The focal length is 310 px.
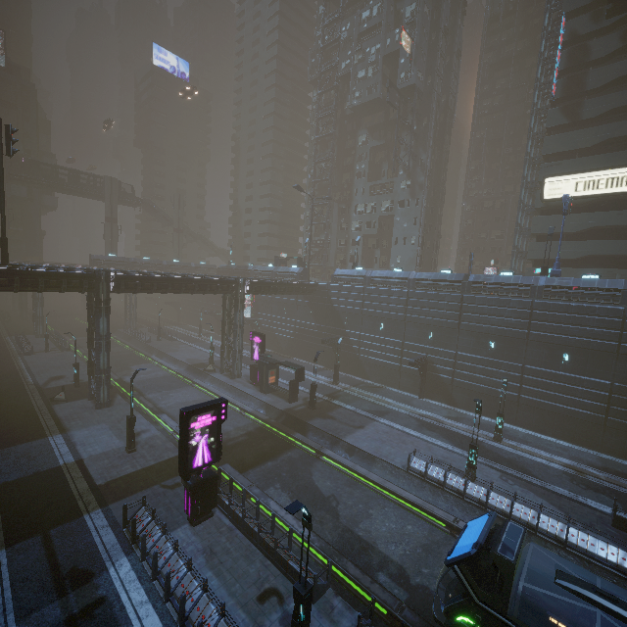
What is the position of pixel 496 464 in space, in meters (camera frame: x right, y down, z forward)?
(13.29, 11.01, 22.80)

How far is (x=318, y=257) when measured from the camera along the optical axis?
60719mm

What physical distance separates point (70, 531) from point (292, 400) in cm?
1920

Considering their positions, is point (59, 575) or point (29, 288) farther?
point (29, 288)

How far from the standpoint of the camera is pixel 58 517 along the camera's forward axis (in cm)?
1546

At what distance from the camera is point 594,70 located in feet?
110

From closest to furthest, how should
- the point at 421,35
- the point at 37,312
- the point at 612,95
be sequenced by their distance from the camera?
the point at 612,95 → the point at 421,35 → the point at 37,312

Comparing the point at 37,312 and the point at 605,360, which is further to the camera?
the point at 37,312

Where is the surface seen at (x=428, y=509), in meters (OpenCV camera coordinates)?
(6.70, 11.43, 18.25)

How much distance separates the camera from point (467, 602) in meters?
9.71

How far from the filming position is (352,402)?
107 ft

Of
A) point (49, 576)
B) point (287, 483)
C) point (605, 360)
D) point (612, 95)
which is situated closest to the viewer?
point (49, 576)

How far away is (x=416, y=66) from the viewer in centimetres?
4600

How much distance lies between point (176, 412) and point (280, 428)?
35.3 feet

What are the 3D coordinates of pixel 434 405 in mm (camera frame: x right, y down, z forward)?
(12929, 9788, 33500)

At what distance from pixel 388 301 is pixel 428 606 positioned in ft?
93.5

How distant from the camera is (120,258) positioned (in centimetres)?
5728

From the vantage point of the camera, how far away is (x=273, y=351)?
5259 cm

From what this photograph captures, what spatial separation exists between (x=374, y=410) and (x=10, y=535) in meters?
25.9

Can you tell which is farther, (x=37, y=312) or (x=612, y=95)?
(x=37, y=312)

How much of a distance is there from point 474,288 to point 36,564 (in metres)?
36.0

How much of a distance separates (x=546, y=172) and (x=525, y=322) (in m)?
20.4

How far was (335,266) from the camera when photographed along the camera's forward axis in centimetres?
6116
